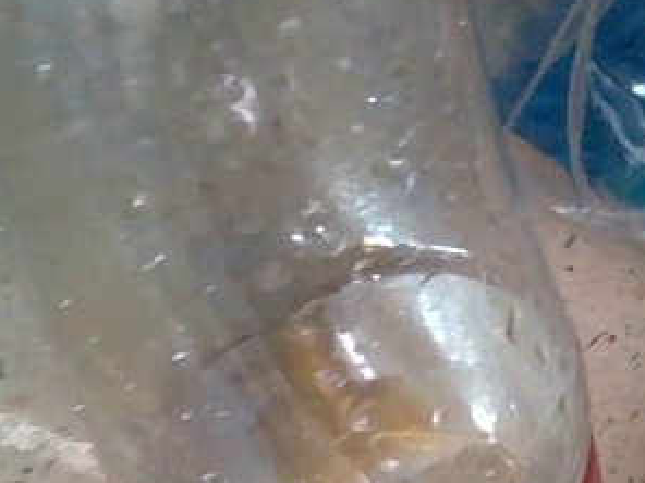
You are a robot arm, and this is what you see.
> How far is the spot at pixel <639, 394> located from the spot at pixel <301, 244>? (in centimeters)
roughly 9.4 cm
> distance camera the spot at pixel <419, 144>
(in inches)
roughly 5.5 in
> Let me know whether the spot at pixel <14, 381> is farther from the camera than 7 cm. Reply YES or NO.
YES
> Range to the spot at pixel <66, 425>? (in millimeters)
roughly 135 mm
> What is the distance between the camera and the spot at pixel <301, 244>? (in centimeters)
roughly 13.6 cm
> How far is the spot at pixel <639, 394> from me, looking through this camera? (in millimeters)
roughly 186 mm
